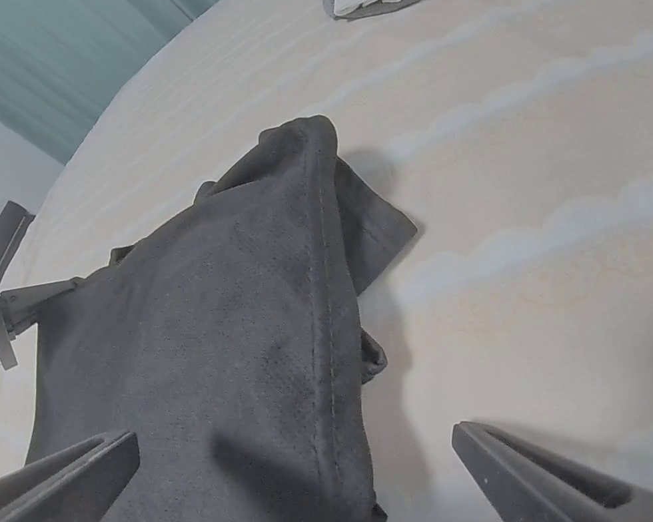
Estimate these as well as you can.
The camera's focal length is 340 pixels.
Is pixel (387,293) nearer to the point the photo was taken from than pixel (547,347)? Reply YES or NO.
NO.
Is pixel (440,198) nearer to the point the photo was taken from than pixel (148,40)? Reply YES or NO.
YES.
Is pixel (8,230) nearer to the point the photo was taken from than pixel (284,267)? Reply YES or NO.
NO.
Along the viewing direction, how far away is pixel (138,52)?
Somewhere near 145.8 cm.
What's the as-the-crow-flies distance from pixel (138,52) to pixel (284,267)?
Roughly 196.2 cm.
Estimate the real-world distance between pixel (387,293) and pixel (8,230).
I get 272.0 cm.
